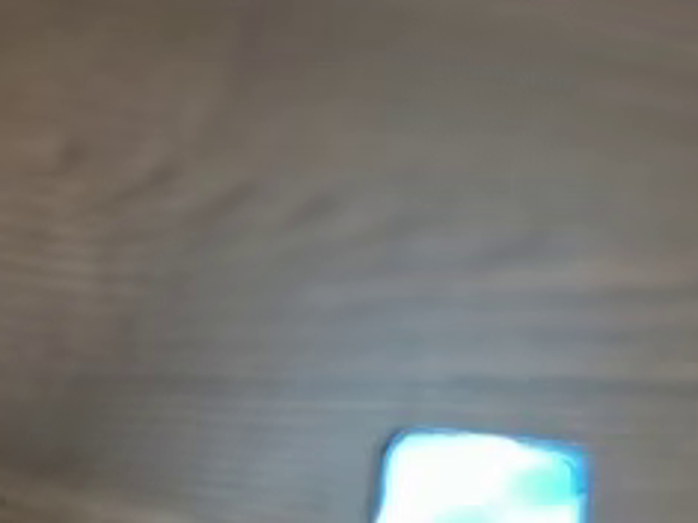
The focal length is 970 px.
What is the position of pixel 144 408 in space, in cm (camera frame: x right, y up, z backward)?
(-7.2, -5.2, -34.0)

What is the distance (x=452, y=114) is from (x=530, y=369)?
0.346 ft

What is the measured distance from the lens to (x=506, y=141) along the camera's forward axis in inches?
15.28

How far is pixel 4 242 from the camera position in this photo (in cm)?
34.8

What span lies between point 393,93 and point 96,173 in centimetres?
11.8

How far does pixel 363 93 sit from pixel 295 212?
0.056 metres

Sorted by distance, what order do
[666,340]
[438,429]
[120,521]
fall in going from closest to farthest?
[120,521]
[438,429]
[666,340]

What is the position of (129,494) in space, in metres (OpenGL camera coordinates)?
(-0.076, -0.081, -0.332)

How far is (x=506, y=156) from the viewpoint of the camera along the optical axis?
0.386 m

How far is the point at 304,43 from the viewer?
38.5 cm

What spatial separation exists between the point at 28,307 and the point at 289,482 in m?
0.111

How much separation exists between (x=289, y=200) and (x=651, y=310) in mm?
149

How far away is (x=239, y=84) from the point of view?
0.376 meters

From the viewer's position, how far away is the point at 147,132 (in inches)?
14.40

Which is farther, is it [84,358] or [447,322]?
[447,322]

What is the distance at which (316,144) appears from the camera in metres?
0.375

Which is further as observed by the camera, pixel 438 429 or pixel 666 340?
pixel 666 340

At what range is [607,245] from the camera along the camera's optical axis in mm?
383

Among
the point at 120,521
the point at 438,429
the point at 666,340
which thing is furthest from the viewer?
the point at 666,340

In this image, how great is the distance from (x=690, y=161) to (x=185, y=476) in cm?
23.9

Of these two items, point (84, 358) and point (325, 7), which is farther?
point (325, 7)

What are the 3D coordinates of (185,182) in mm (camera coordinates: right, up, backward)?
(-60, 29, -363)

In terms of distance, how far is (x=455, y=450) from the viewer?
1.134ft
